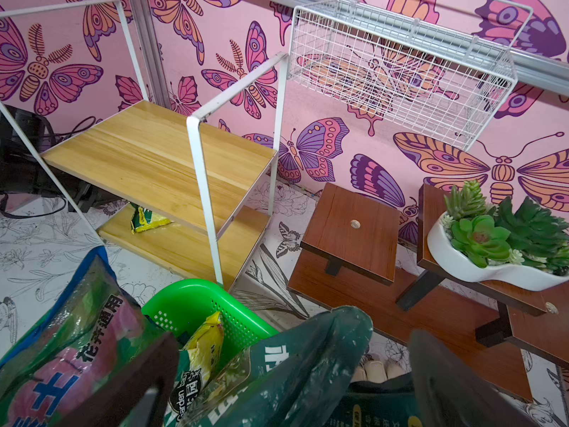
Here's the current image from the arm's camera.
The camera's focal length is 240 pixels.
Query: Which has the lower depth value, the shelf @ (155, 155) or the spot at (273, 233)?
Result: the shelf @ (155, 155)
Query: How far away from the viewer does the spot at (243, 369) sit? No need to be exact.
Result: 25 cm
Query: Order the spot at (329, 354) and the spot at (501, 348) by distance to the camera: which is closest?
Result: the spot at (329, 354)
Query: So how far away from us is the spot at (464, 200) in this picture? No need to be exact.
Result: 27 cm
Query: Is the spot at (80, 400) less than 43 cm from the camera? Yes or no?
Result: yes
